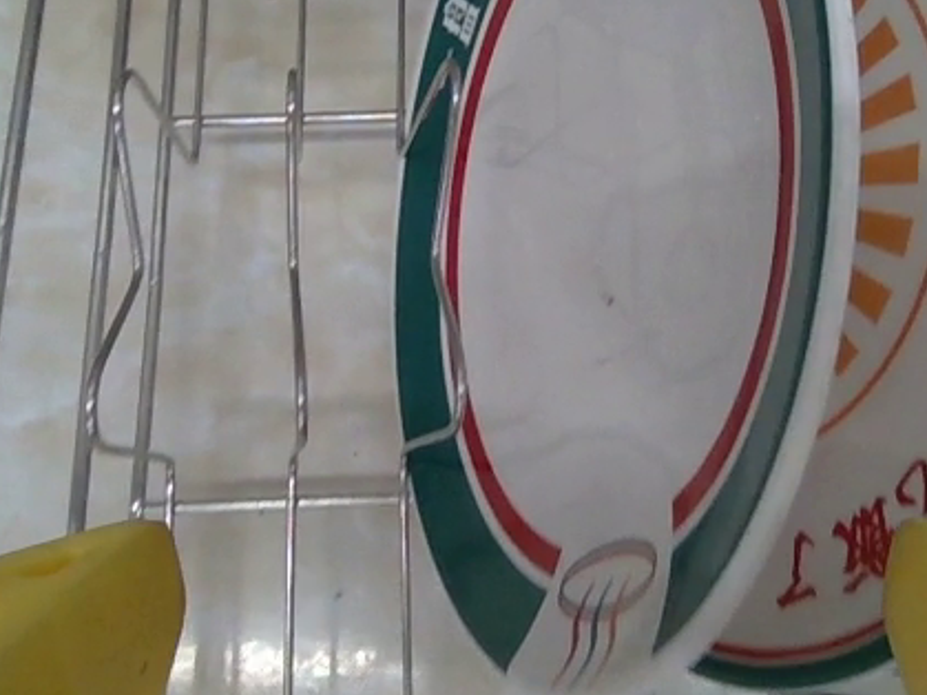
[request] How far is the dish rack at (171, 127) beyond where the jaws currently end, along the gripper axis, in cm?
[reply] 20.0 centimeters from the fingertips.
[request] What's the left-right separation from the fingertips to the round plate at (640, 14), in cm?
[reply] For the round plate at (640, 14): 2.0 centimeters right.
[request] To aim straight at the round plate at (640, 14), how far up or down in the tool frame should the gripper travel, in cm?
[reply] 4.0 centimeters up in the tool frame.
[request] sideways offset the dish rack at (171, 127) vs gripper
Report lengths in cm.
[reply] Probably 11.5 centimeters left.
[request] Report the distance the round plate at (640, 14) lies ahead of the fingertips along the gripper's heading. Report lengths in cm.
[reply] 8.9 centimeters from the fingertips.
